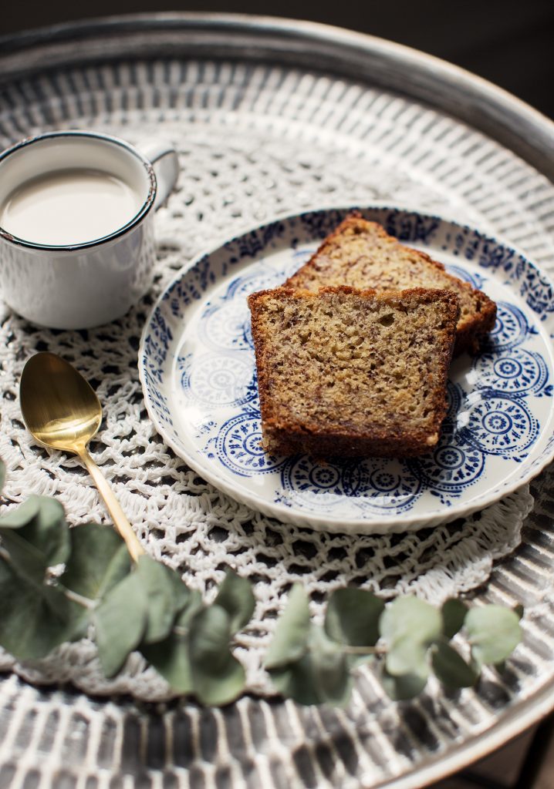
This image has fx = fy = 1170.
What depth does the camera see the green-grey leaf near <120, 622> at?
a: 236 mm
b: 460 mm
b

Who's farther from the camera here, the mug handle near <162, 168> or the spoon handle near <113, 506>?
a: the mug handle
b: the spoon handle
a

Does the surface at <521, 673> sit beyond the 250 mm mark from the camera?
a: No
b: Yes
b

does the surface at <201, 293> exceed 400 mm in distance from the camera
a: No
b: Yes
b

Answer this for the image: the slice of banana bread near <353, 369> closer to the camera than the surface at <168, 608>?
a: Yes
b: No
b

